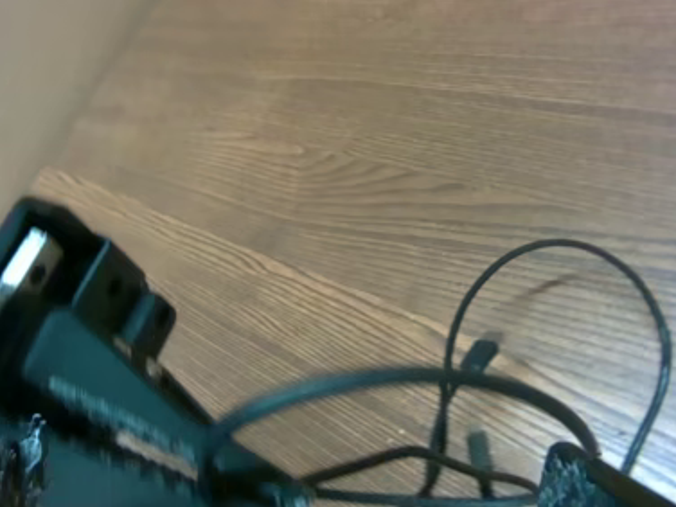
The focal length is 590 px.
Tell me the distance from the viewpoint to pixel (367,231). Give it in mm. -> 524
Okay, pixel (286,62) versus pixel (191,317): which one's closer to the camera? -> pixel (191,317)
Depth estimate for pixel (142,60), please. Give it in mm. -> 861
How far is pixel (295,90) from me, looking through this camera? Give it in mm. -> 659
What's nearer the camera in this picture, pixel (119,254) or pixel (72,401)? -> pixel (72,401)
Give an estimate of the distance between pixel (295,90) and pixel (142,60). Give it in mm. -> 336
